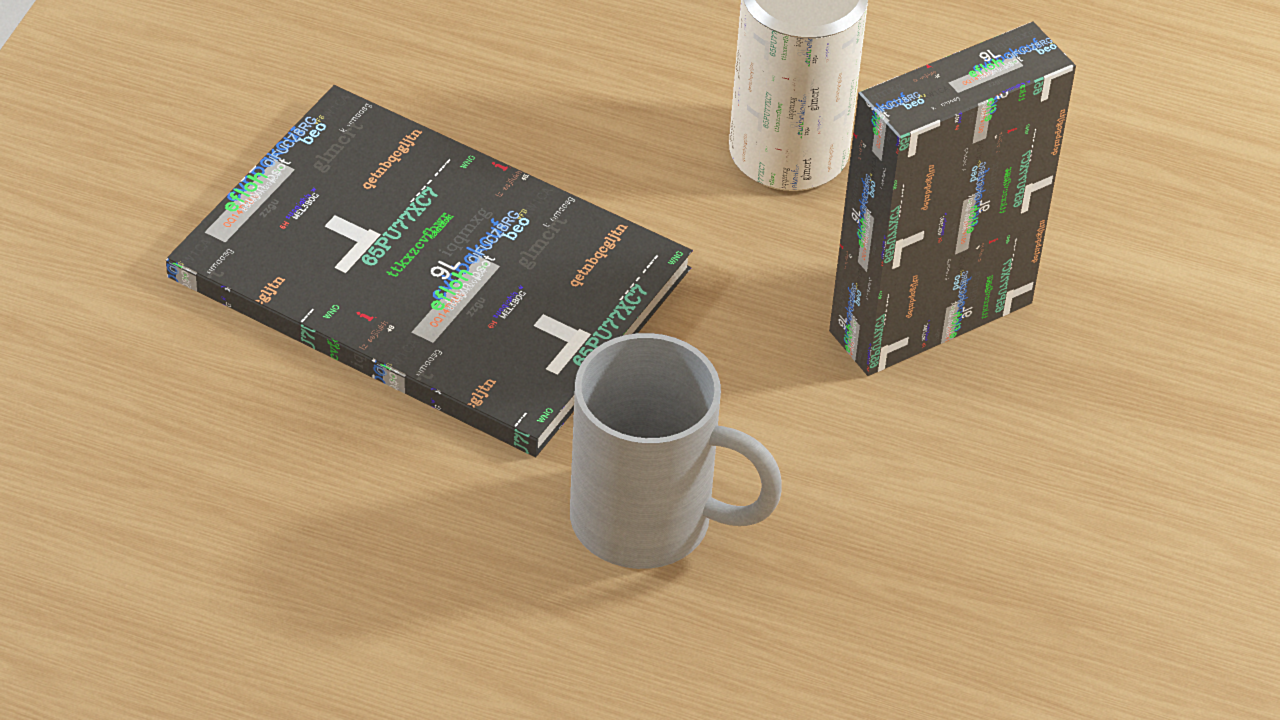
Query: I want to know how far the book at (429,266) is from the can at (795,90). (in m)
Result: 0.2 meters
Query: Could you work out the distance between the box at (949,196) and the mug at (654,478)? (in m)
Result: 0.2 meters
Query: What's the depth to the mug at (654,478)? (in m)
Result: 1.7 meters
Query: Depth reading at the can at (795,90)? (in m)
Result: 1.8 meters
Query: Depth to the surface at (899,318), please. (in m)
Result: 1.8 meters
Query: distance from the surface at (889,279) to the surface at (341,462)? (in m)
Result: 0.3 meters
